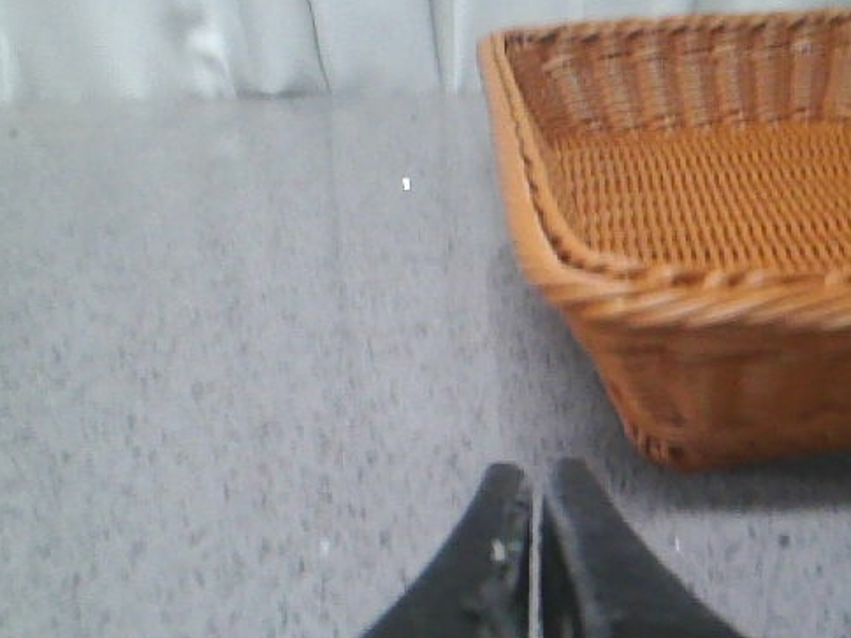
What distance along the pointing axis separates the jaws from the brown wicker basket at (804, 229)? 0.250 m ahead.
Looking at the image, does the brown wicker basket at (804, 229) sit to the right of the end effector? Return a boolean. True
